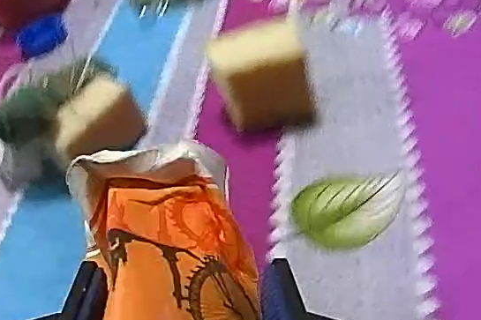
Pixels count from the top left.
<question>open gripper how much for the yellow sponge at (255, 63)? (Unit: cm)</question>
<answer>Looks like 4 cm.</answer>
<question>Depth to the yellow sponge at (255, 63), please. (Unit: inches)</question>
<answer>Its depth is about 9 in.</answer>
